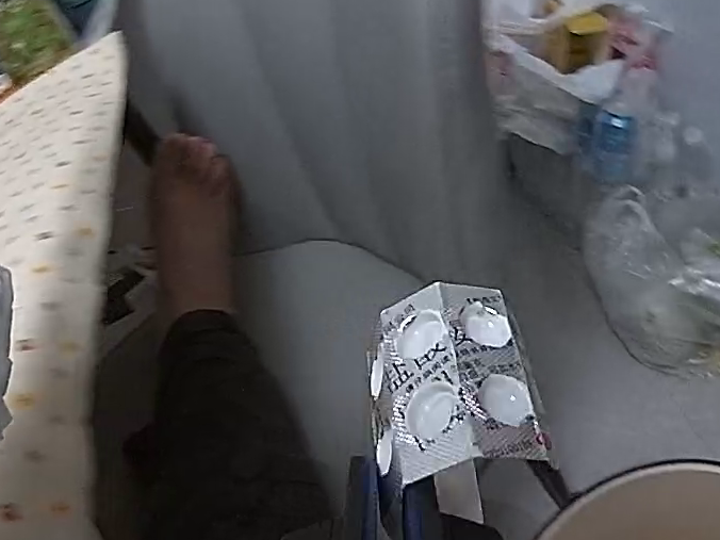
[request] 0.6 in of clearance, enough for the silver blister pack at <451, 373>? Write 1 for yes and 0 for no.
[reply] 0
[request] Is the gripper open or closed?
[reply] Closed on a blister pack
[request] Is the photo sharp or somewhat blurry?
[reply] The photo is somewhat blurry, with soft detail in much of the scene.
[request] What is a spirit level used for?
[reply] It is used to check whether a surface is perfectly horizontal or vertical.
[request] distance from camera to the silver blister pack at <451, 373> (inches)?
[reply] 4.6 in
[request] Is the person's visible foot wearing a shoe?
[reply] No, the foot is bare.
